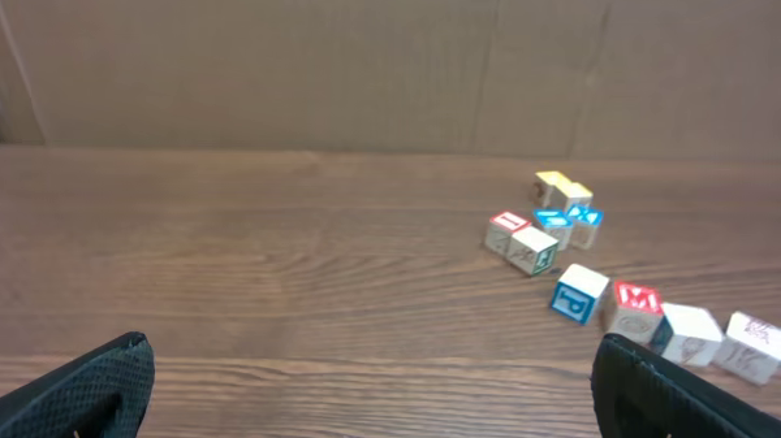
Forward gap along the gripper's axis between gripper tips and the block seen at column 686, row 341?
149 mm
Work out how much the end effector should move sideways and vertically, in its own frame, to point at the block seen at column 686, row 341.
right 222 mm, down 138 mm
